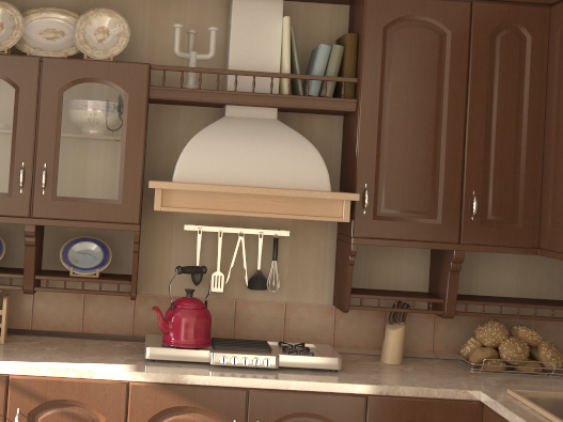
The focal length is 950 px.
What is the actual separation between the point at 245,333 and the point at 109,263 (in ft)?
2.07

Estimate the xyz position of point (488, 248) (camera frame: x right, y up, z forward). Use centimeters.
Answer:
(77, -14, 366)

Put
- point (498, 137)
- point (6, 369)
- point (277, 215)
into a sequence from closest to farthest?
1. point (6, 369)
2. point (277, 215)
3. point (498, 137)

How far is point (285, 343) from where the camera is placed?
367cm

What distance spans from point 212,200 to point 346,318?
33.5 inches

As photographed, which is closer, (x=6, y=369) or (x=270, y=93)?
(x=6, y=369)

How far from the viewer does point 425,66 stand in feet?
11.8

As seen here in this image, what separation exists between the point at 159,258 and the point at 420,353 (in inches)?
43.9

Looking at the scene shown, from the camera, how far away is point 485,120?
11.9ft

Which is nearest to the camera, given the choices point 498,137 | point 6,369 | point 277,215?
point 6,369

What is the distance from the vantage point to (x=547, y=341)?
3.78m

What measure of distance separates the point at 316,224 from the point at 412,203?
1.45 feet

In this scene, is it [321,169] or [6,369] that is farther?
[321,169]

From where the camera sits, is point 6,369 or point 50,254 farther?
point 50,254

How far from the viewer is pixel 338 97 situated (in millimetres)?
3725

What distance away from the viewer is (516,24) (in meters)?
3.65

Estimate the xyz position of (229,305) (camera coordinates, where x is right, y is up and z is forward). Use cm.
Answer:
(-21, -38, 384)

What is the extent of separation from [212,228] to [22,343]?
86 centimetres

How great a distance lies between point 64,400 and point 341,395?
0.93 metres

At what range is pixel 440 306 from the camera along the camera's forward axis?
12.4ft

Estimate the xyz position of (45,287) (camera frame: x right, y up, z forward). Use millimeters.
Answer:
(-889, -292, 3532)

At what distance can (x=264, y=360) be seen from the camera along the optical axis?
3.39 m

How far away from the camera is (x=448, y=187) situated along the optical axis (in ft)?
11.9
